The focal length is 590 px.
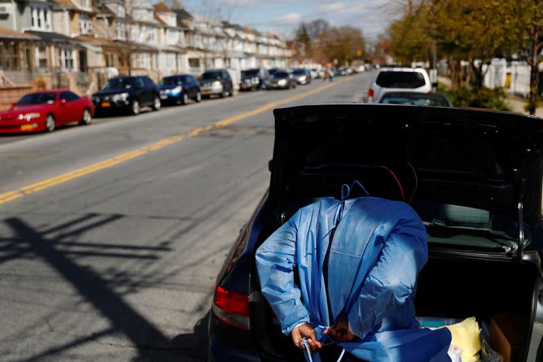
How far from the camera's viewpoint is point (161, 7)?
2977 inches

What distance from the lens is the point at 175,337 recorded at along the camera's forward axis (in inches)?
182

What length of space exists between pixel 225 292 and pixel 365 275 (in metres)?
0.84

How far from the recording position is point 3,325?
4.82 metres

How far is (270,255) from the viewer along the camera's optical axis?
2645mm

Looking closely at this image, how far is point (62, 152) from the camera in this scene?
14766 millimetres

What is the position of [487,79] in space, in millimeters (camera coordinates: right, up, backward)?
(15592, 7294, -42344)

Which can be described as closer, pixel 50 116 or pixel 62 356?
pixel 62 356

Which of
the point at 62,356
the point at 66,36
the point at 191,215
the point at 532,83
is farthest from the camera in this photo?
the point at 66,36

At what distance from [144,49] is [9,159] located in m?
46.9

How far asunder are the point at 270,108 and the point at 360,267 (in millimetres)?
25371

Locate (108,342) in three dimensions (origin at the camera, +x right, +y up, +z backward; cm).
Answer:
(-126, -125, -454)

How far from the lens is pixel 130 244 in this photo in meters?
7.00

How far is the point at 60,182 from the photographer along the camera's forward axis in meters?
10.7

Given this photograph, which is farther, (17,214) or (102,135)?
(102,135)

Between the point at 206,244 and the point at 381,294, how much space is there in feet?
15.8

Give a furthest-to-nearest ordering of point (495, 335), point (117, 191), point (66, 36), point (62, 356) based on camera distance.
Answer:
point (66, 36) > point (117, 191) > point (62, 356) > point (495, 335)

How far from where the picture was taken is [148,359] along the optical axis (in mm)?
4273

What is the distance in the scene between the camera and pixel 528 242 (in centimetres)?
303

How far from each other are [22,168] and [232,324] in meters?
10.9

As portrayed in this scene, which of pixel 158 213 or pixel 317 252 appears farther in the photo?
pixel 158 213

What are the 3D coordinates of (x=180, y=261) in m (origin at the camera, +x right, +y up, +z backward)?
(-0.99, -0.88, -6.38)

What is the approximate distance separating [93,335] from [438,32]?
22.2 m
